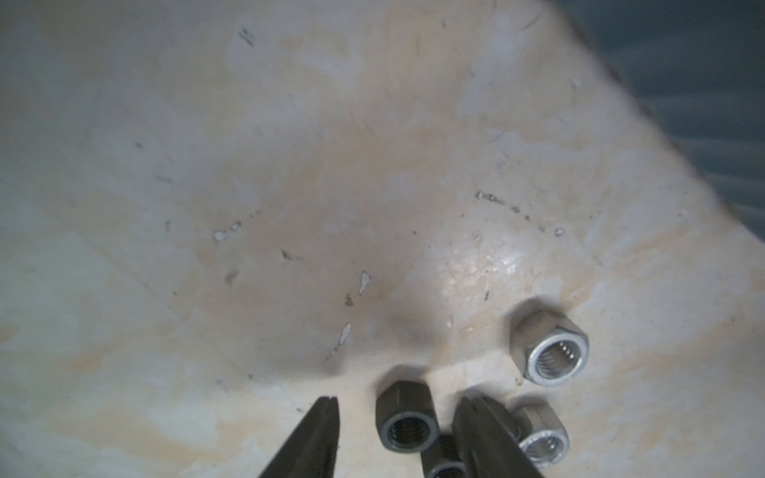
Q1. Find the true width of the black nut at x=405, y=412. (in cm)
A1. 2.2 cm

Q2. Please tell me the depth of the black nut at x=405, y=412 as seen from the camera.
(a) 6.5 cm
(b) 9.8 cm
A2. (b)

Q3. Can you estimate how far the silver nut at x=548, y=342 is from the black nut at x=405, y=412?
(a) 5.6 cm
(b) 10.5 cm
A3. (a)

